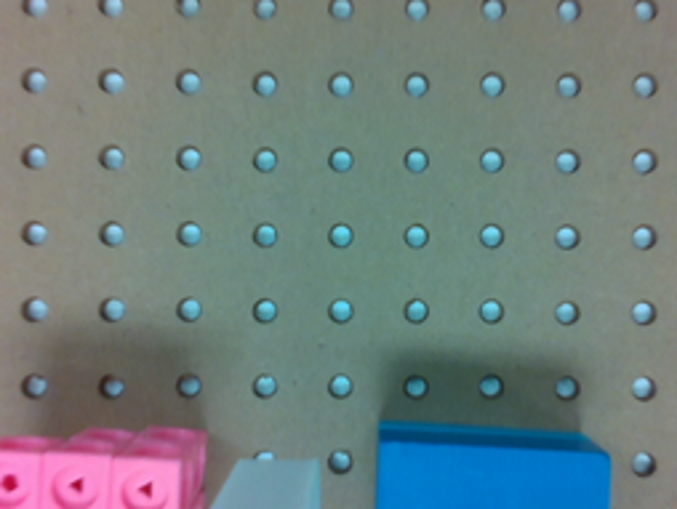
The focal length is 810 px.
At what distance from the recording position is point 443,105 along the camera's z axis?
0.268 meters

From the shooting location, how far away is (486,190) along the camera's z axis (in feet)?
0.876

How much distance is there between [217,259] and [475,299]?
0.086 m

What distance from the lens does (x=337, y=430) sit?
26.6cm

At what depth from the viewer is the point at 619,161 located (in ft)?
0.875

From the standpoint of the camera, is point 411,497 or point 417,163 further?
point 417,163

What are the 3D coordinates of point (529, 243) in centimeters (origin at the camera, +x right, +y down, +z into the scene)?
(6.2, -0.3, 26.6)

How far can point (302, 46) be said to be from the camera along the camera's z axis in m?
0.269

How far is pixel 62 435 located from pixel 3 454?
3.8 centimetres

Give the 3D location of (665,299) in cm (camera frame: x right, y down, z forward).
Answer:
(10.7, 1.5, 26.6)

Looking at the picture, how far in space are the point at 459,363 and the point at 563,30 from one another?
0.114 meters

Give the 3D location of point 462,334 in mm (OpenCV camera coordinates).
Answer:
(41, 26, 266)

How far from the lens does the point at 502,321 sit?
0.266 metres

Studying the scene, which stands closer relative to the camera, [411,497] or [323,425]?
[411,497]

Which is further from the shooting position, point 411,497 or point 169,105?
point 169,105

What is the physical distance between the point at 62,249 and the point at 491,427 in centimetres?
15.1

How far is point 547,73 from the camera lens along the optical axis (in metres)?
0.268

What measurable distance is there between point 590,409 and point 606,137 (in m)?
0.089

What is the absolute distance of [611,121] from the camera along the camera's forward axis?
26.7 cm

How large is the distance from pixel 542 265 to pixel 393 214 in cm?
5.2

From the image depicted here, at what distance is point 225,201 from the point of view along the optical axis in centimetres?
26.8
